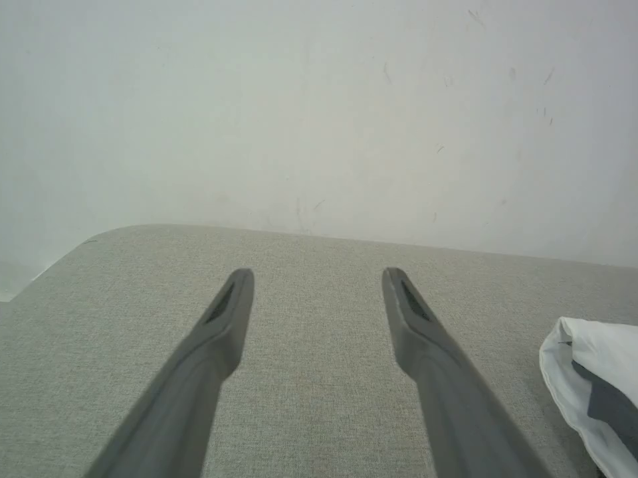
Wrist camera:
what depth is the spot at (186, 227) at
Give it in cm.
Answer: 49.2 centimetres
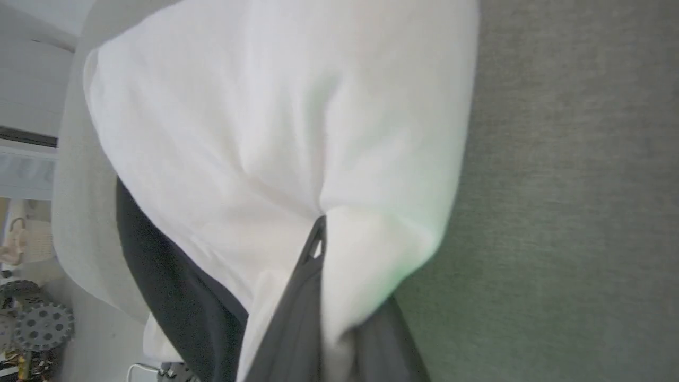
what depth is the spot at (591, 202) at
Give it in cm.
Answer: 9.7 centimetres
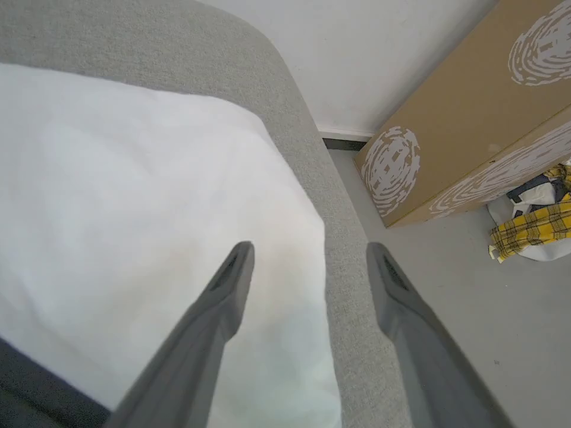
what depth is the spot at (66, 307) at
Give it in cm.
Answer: 14.0 centimetres
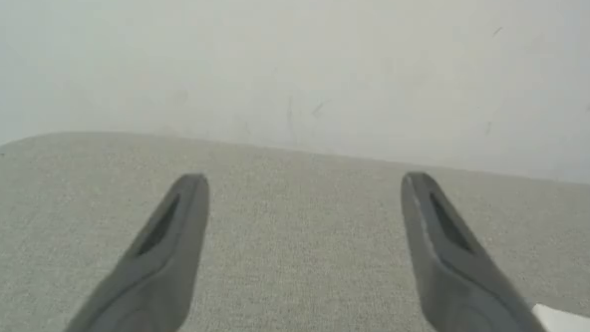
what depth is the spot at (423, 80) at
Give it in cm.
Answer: 61.6 centimetres
